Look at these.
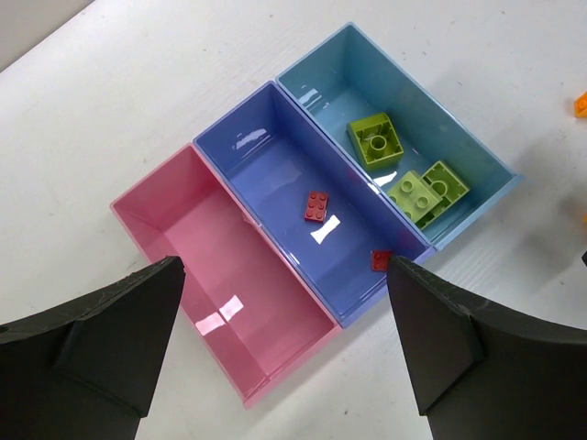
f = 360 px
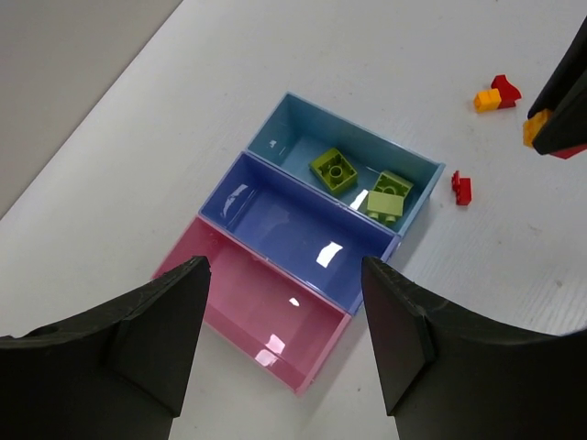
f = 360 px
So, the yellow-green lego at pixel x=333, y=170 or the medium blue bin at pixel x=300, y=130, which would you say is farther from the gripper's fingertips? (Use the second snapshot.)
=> The medium blue bin
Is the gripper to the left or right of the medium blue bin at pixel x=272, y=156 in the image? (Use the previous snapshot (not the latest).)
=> Right
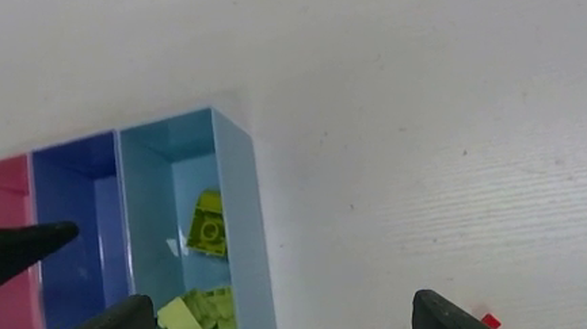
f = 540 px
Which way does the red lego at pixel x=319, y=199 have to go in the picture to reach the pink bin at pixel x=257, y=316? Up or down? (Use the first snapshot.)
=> Down
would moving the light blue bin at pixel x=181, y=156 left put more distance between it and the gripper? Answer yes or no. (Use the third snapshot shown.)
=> Yes
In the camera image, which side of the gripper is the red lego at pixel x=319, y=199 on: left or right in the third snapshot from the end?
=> Right
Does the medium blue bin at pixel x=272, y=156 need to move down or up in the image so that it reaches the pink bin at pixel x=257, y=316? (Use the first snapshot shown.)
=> Down
